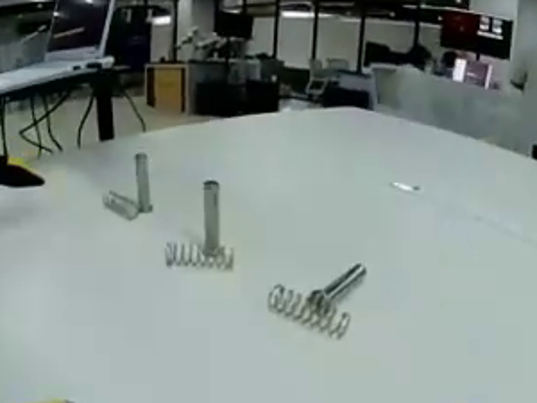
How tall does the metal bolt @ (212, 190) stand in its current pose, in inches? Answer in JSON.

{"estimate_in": 2.2}

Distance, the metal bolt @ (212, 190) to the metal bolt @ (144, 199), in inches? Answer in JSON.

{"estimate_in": 4.7}

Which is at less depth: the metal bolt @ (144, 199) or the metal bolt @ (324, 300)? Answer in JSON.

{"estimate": "metal bolt @ (324, 300)"}

